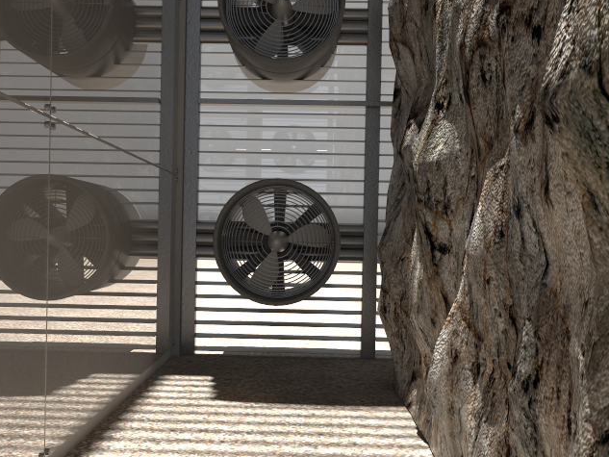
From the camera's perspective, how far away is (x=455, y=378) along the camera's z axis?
5.48m

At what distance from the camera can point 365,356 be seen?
12046mm

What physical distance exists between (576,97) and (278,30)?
8765mm

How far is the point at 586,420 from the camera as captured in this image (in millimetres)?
3104

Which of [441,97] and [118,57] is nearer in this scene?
[441,97]

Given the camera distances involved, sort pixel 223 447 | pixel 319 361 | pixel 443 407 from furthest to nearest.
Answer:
pixel 319 361, pixel 223 447, pixel 443 407

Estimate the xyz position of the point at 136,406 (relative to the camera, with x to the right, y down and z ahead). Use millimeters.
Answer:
(-1675, 1771, 8412)

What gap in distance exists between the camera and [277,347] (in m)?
12.2

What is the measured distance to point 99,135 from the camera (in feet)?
24.0

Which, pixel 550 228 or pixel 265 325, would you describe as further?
pixel 265 325

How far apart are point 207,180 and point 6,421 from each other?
7.36m

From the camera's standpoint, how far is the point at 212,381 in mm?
9923

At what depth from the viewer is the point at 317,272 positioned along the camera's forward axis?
11811 millimetres

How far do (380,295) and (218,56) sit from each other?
4739 millimetres

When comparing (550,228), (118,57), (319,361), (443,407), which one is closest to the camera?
(550,228)

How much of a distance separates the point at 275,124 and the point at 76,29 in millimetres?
5821

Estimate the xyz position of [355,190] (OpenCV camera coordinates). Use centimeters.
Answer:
(72, -55, 1219)

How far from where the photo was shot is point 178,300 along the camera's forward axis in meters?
11.9

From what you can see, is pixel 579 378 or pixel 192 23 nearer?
pixel 579 378

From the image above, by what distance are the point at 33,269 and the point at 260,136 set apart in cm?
692

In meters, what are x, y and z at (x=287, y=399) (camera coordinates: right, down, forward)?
(-0.18, 1.80, 8.95)

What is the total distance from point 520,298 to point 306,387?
5.48m

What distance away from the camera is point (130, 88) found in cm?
861
